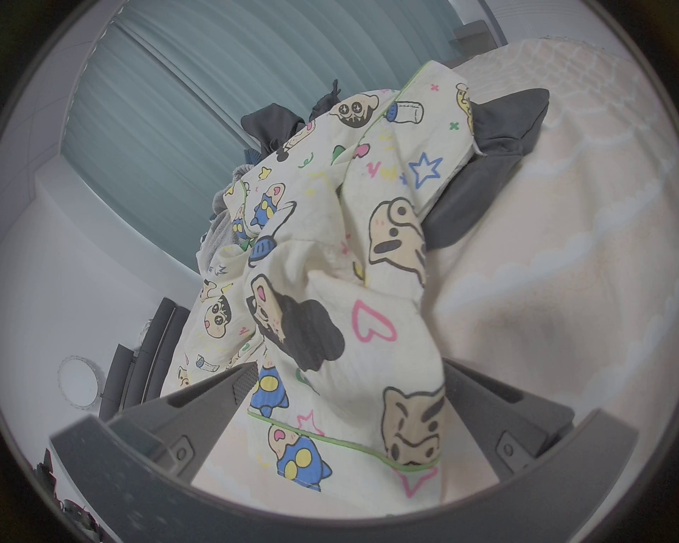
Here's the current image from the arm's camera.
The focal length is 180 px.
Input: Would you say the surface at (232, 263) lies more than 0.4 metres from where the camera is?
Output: No
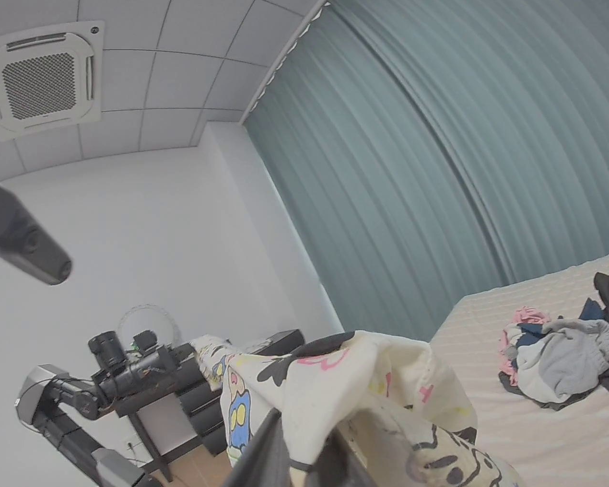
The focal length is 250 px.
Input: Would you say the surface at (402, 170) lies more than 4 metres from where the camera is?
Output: No
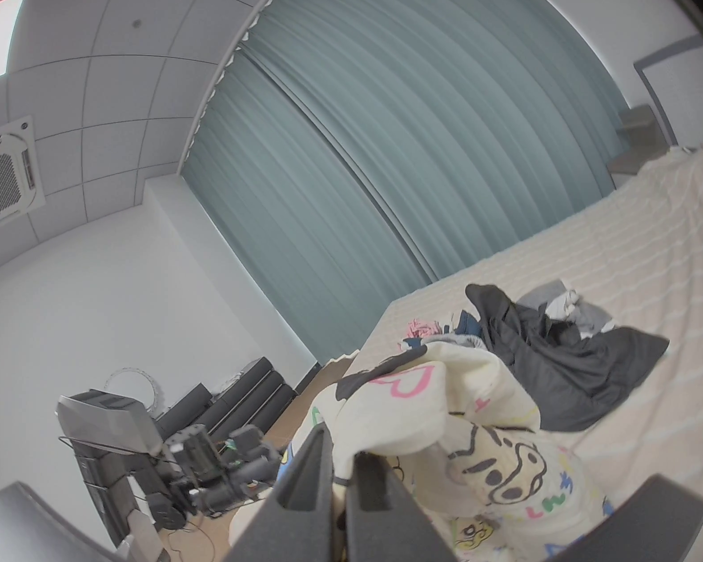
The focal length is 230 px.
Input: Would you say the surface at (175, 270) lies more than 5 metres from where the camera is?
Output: No
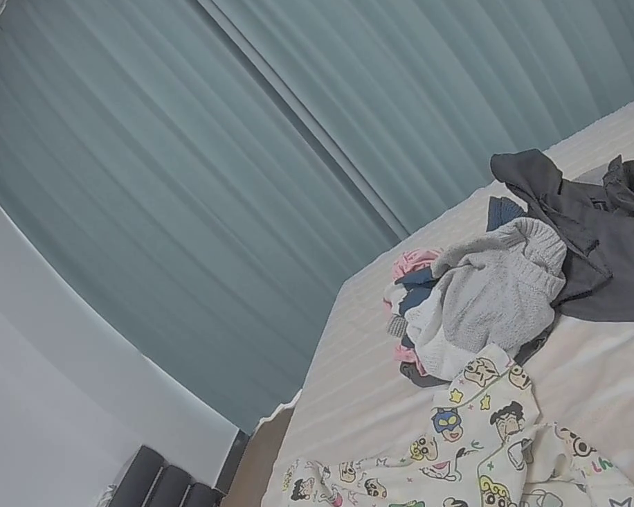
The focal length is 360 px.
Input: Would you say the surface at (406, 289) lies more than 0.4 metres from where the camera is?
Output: Yes
